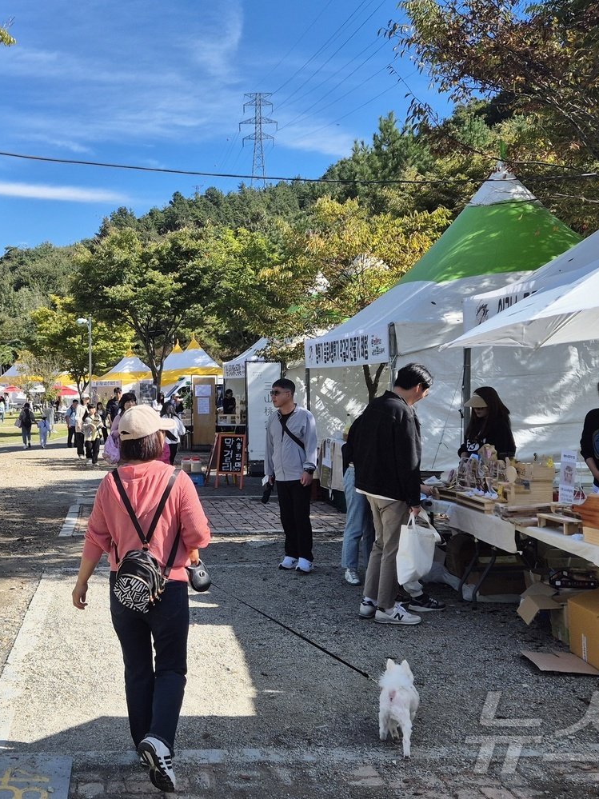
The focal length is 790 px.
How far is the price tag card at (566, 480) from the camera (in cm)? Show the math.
Edges: (568, 450), (566, 504)
Physical size ~ 37.2 cm
Size in the image = sqrt((568 - 566)**2 + (504 - 450)**2) = 54 px
Depth = focal length * physical size / size in the image = 790 * 37.2 / 54 = 544.2 cm
